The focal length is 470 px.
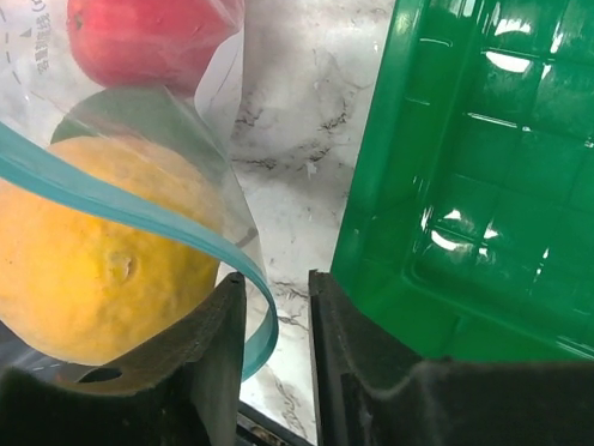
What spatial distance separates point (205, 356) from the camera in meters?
0.082

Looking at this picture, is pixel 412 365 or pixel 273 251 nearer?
pixel 412 365

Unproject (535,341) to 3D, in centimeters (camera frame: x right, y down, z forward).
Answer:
(10.8, 5.3, 21.0)

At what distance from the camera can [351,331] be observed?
0.094 meters

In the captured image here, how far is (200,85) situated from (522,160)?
0.515 feet

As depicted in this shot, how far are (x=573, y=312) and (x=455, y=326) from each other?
0.050m

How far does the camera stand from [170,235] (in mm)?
115

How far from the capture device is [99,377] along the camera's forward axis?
0.072 meters

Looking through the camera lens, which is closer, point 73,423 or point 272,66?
point 73,423

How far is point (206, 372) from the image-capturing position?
80mm

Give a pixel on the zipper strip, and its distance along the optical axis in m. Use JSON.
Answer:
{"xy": [55, 172], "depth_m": 0.099}

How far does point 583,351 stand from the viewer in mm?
203

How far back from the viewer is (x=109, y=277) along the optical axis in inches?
4.95

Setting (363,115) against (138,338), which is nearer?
(138,338)

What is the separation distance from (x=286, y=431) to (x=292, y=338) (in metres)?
0.072

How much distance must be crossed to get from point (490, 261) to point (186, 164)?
145 mm

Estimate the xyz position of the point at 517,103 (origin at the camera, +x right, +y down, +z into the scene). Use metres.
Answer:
(0.093, -0.050, 0.196)

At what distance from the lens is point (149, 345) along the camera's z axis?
0.088 m
